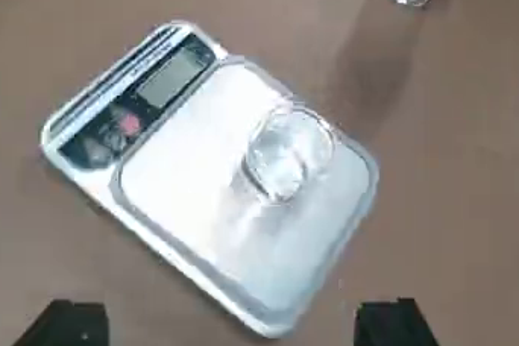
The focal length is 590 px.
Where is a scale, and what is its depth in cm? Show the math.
Pixel: (211, 196)
Edge pixels: (103, 74), (334, 261)
Span in the image = √((334 - 103)² + (261 - 74)²) = 297 px
Actual span ≈ 20.3 cm
Distance = focal length × actual span / span in the image = 590 × 20.3 / 297 = 40.3 cm
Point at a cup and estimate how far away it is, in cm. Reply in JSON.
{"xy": [283, 154], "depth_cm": 41.4}
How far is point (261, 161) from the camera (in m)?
0.405
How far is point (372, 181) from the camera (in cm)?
43.3
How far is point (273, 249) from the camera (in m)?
0.382
